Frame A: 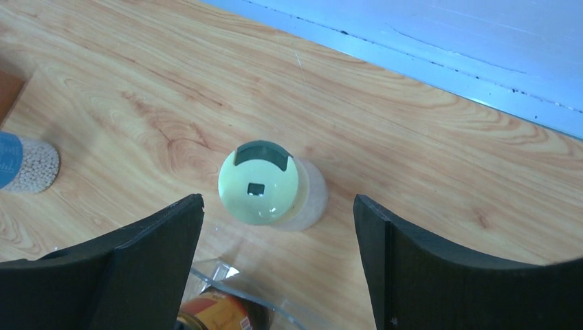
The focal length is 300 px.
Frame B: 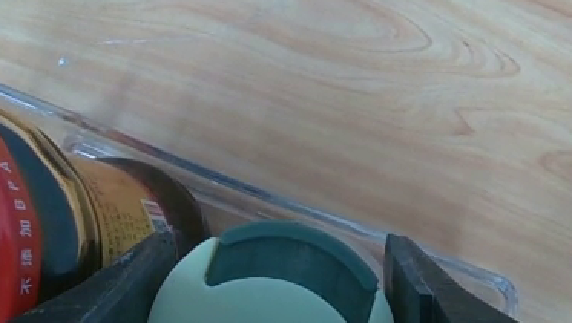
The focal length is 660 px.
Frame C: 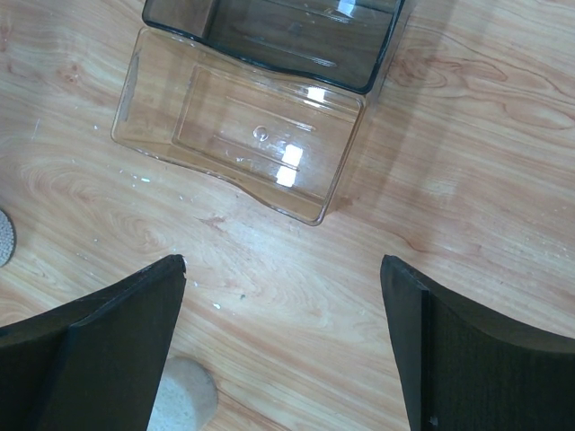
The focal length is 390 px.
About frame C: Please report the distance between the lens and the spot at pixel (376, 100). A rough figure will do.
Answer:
Looking through the camera, the spot at pixel (376, 100) is about 28 centimeters away.
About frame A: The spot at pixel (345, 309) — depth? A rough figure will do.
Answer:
Relative to the camera, the spot at pixel (345, 309) sits at a depth of 24 centimeters.
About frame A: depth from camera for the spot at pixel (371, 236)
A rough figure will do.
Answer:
The range from the camera to the spot at pixel (371, 236) is 12 centimeters.
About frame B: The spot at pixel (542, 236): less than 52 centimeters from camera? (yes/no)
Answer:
yes
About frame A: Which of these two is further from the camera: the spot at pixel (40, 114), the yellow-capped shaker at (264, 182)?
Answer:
Of the spot at pixel (40, 114) and the yellow-capped shaker at (264, 182), the one farther from the camera is the spot at pixel (40, 114).
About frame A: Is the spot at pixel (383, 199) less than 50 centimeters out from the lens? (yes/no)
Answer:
yes
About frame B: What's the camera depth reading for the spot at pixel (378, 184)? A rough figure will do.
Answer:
The picture puts the spot at pixel (378, 184) at a depth of 23 centimeters.
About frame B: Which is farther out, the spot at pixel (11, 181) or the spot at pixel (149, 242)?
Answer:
Ranking the spot at pixel (11, 181) and the spot at pixel (149, 242) by depth, the farther comes out as the spot at pixel (149, 242).
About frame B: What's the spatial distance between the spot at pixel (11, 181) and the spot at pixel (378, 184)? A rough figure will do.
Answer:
The distance of the spot at pixel (11, 181) from the spot at pixel (378, 184) is about 15 centimeters.
